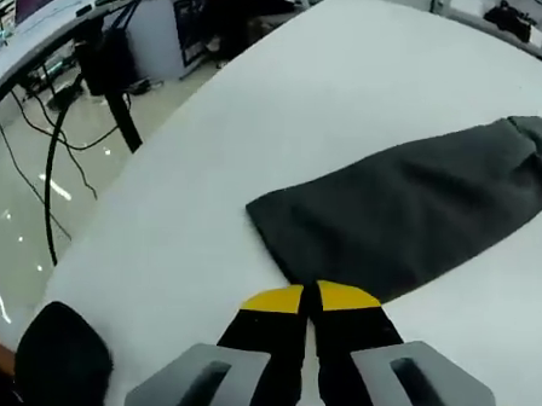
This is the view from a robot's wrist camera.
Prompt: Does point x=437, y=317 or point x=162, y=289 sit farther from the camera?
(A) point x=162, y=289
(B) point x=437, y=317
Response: (A) point x=162, y=289

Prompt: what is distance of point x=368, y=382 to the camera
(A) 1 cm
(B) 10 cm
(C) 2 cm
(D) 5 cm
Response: (D) 5 cm

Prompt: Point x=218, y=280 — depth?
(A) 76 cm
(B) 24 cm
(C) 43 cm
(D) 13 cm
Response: (B) 24 cm

